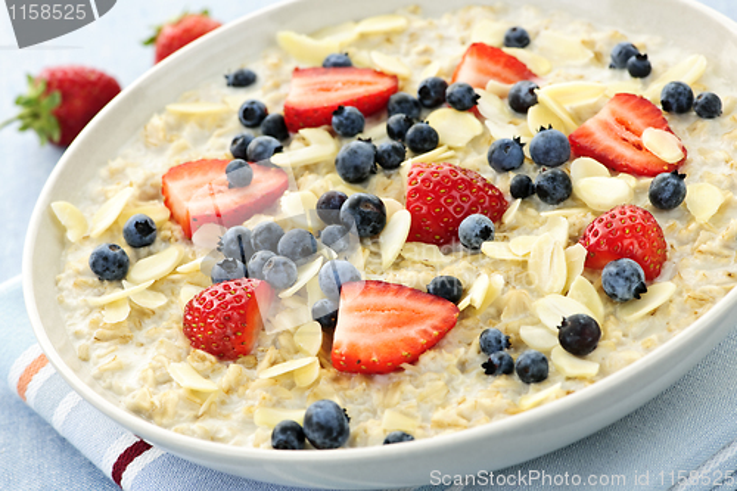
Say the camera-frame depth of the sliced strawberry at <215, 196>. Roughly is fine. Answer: Approximately 14in
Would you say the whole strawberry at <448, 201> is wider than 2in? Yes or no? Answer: No
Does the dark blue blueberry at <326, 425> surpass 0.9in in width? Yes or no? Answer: No
